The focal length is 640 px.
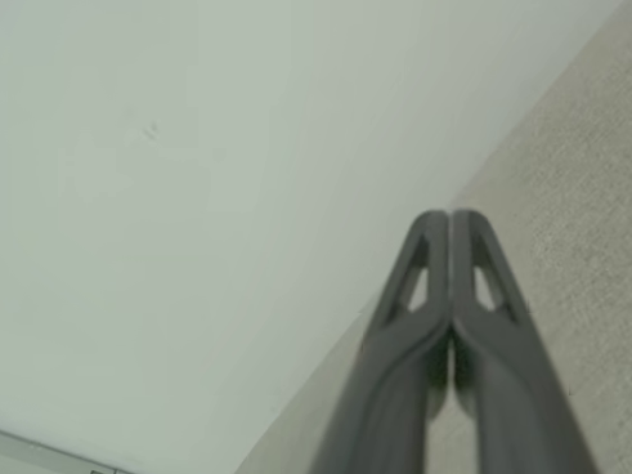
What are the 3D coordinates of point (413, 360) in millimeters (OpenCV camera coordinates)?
(12, 15, 76)

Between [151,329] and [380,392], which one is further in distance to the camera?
[151,329]

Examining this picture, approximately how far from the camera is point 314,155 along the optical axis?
0.71 meters

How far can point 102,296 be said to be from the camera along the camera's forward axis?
90.4 cm

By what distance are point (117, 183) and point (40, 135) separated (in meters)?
0.09

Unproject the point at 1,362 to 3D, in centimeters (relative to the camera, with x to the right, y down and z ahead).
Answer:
(-44.5, 17.8, 101.5)

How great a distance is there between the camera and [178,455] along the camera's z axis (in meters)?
1.12

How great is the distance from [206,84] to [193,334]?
1.253ft

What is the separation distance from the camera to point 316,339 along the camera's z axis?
0.89 meters

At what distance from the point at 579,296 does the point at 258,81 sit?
1.593 feet

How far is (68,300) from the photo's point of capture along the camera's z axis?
0.92 metres

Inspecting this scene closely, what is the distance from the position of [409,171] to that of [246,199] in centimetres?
19.7

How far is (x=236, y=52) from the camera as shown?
25.91 inches

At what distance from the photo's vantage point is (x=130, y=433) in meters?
1.09

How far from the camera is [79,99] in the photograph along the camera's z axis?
0.72 metres

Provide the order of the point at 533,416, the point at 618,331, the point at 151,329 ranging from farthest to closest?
the point at 151,329 > the point at 618,331 > the point at 533,416

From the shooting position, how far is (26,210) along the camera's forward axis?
83.0 cm

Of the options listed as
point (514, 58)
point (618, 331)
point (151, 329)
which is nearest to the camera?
point (618, 331)

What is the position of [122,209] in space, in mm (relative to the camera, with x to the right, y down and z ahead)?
(-226, -35, 807)

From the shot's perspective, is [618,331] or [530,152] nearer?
[618,331]

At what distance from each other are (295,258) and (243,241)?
2.58 inches

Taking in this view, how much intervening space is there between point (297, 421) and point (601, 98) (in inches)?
16.15

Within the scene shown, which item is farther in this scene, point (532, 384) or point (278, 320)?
point (278, 320)
